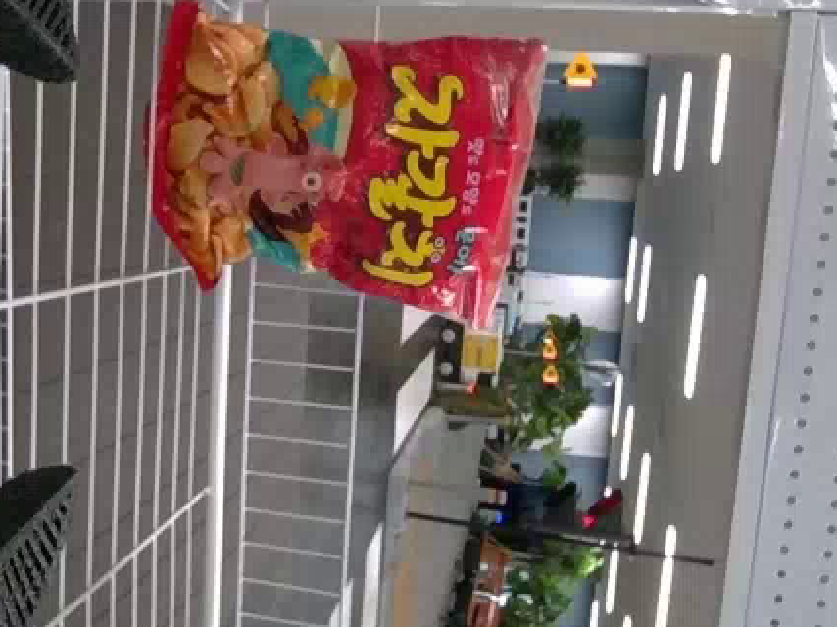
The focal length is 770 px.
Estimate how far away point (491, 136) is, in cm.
43.9
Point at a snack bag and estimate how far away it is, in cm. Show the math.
Position in the image: (367, 163)
Edge pixels: (158, 136), (521, 185)
Span in pixels = sqrt((521 - 158)^2 + (185 - 136)^2) = 366 px
True span ≈ 21.0 cm
Depth = focal length * true span / span in pixels = 770 * 21.0 / 366 = 44.2 cm
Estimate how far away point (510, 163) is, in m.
0.45
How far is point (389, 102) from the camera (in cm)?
41.4
